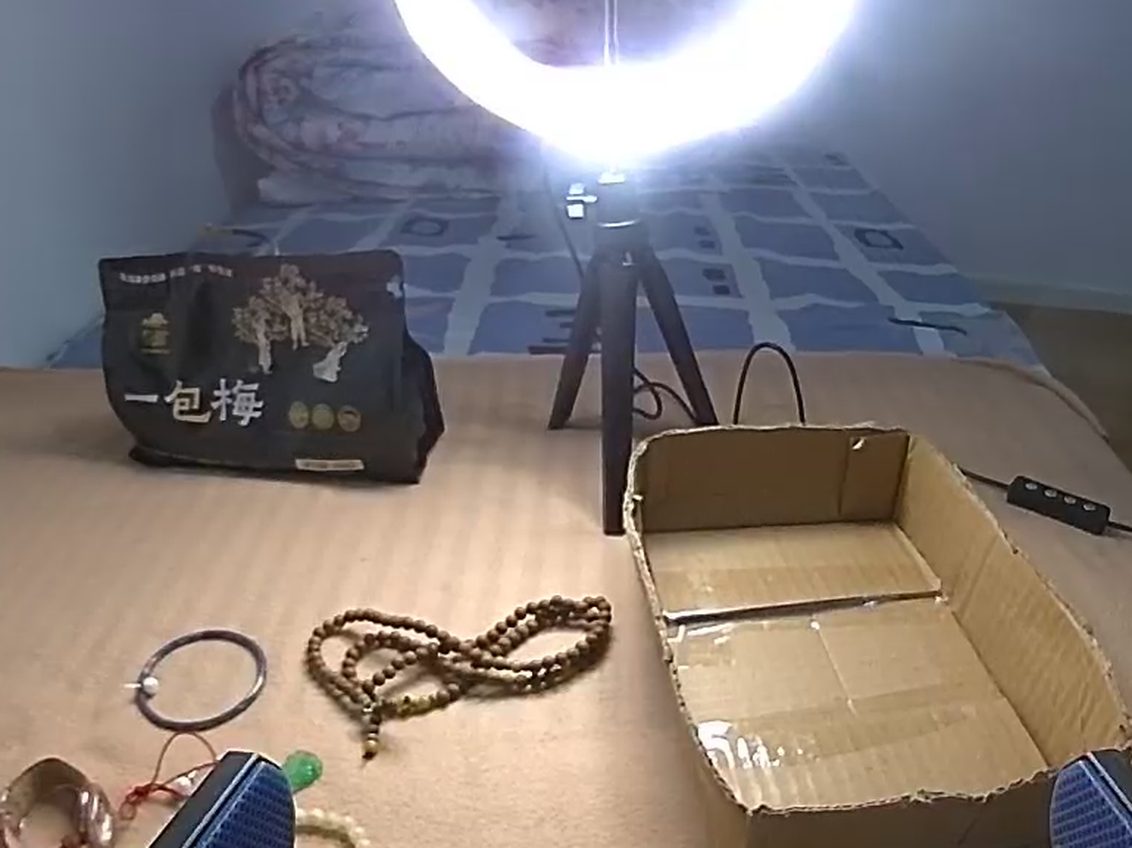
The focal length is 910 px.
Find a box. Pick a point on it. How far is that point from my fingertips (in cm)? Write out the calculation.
Where the fingertips would meet: at (680, 744), depth ≈ 12.9 cm
Box: at (882, 682), depth ≈ 41.3 cm
Ahead = object depth − fingertip depth = 41.3 − 12.9 = 28.4 cm
Right of the fingertips ≈ 9.8 cm
Down from the fingertips ≈ 5.2 cm
Distance = √(ahead² + right² + down²) = √(28.4² + 9.8² + 5.2²) = 30.5 cm
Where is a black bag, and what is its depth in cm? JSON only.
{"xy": [253, 363], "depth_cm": 53.2}
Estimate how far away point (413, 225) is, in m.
1.075
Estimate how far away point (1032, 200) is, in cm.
174.2
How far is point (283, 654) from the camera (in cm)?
41.8
